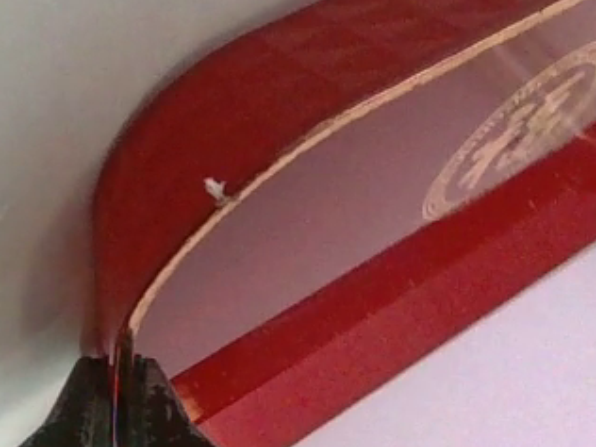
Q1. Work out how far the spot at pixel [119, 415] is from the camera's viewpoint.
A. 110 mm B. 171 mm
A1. A

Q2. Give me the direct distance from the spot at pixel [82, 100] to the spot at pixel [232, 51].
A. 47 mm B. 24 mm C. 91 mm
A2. B

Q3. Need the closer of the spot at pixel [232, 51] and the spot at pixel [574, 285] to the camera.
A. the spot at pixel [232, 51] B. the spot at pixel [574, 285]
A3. A

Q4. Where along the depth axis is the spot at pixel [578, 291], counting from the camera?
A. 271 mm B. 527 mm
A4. B

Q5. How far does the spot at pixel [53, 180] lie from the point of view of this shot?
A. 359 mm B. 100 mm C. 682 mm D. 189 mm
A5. B

